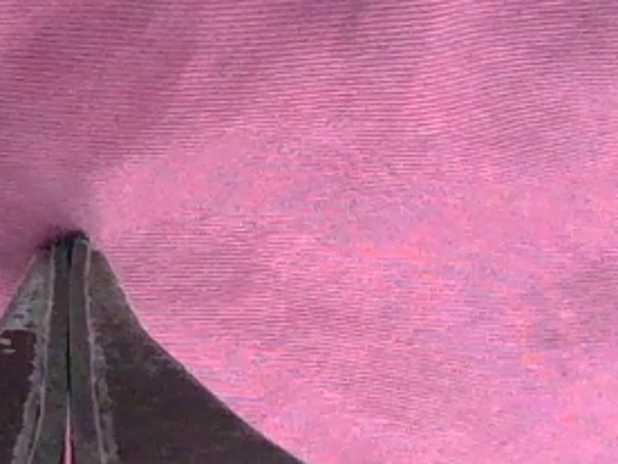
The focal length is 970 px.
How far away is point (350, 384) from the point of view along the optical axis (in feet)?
0.568

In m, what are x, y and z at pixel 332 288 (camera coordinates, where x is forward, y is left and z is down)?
(0.161, -0.003, 0.009)

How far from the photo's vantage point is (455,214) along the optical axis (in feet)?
0.518

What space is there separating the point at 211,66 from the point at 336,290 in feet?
0.149

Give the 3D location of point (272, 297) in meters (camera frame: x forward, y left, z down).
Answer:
(0.159, 0.006, 0.010)

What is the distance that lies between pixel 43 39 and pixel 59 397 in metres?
0.056

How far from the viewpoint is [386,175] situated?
5.94 inches

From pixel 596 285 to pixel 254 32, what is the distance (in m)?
0.074

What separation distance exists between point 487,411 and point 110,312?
0.092 m

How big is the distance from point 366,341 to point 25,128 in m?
0.069

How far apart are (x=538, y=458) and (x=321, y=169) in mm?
78

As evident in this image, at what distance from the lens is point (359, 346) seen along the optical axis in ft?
0.554

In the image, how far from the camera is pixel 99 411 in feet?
0.278

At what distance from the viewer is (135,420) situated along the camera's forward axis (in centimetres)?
8.3

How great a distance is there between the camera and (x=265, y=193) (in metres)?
0.147

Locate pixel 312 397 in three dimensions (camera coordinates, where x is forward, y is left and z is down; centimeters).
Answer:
(17.3, 0.0, 2.8)

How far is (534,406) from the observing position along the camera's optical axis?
7.30 inches

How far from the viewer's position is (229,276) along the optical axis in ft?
0.506
